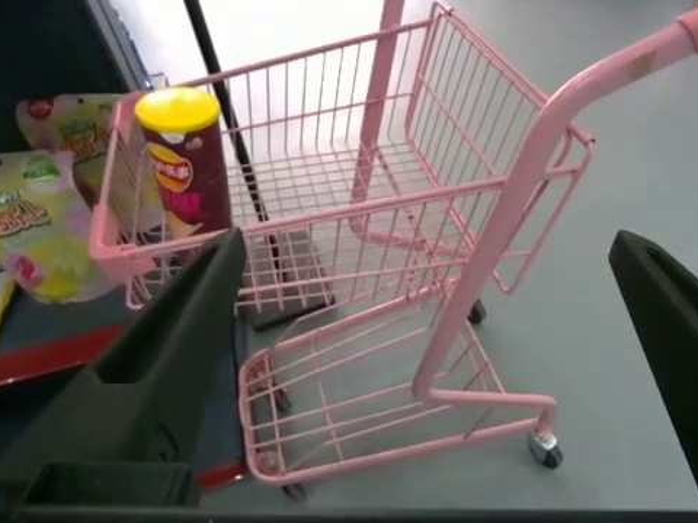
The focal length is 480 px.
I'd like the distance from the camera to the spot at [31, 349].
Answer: ~65.0 centimeters.
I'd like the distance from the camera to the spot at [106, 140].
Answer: ~69.9 centimeters.
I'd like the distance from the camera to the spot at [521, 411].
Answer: ~100.6 centimeters.
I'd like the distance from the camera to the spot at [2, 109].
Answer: ~71.4 centimeters.
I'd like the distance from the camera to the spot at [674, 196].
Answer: ~146.0 centimeters.
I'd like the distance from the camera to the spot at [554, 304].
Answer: ~122.7 centimeters.
